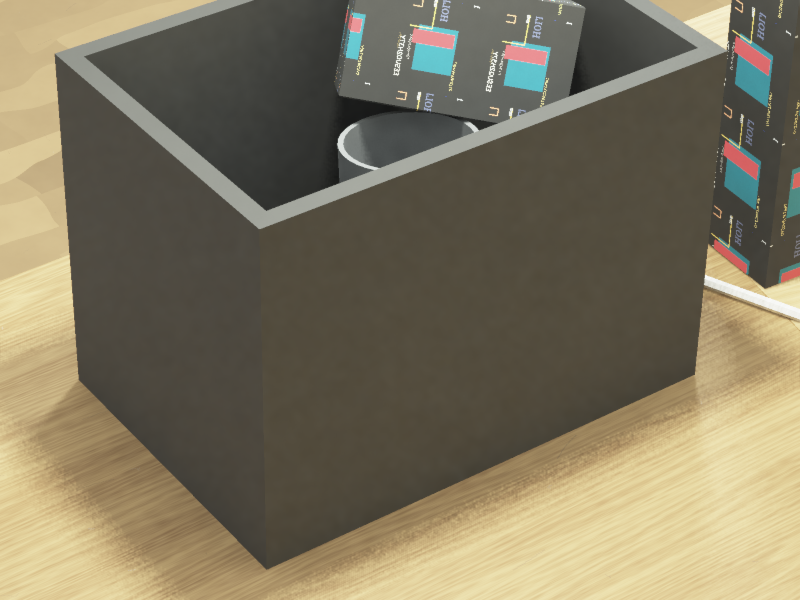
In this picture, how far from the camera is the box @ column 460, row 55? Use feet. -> roughly 4.6 ft
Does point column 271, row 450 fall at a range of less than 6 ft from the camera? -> yep
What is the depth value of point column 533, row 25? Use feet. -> roughly 4.6 ft
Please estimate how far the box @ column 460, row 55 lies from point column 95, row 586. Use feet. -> roughly 1.1 ft
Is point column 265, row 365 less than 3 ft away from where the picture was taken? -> nope
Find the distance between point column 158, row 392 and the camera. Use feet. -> roughly 4.7 ft
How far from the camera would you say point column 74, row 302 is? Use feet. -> roughly 4.9 ft
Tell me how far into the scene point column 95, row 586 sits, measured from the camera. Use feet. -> roughly 4.5 ft
